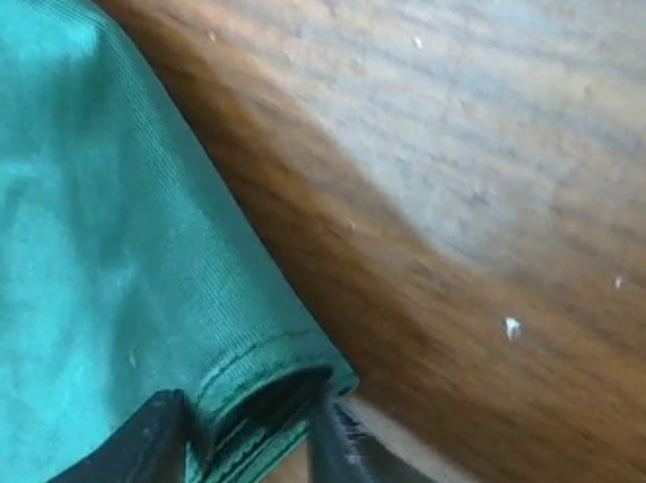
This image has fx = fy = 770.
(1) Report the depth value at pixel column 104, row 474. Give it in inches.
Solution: 4
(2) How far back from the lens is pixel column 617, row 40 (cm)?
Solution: 12
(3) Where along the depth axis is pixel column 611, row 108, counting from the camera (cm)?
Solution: 12
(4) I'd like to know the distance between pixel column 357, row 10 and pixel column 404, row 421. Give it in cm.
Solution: 8
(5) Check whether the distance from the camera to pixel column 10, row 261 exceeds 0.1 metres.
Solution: Yes.
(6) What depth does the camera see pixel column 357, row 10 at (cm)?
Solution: 14
